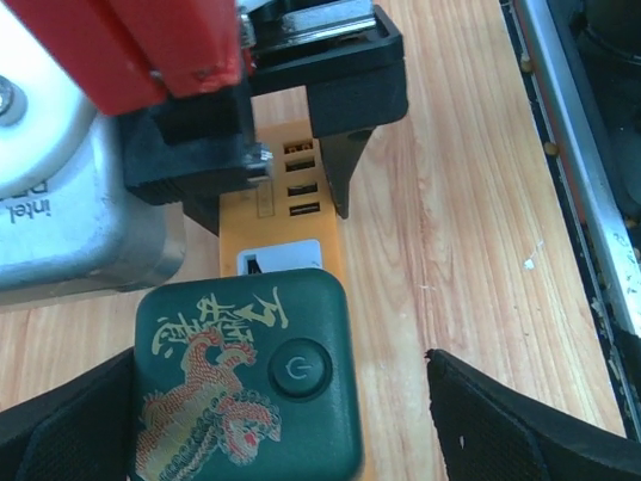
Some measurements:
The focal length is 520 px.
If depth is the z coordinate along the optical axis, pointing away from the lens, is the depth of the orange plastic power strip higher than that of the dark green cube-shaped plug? yes
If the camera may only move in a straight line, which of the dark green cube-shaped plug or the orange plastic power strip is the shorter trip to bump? the dark green cube-shaped plug
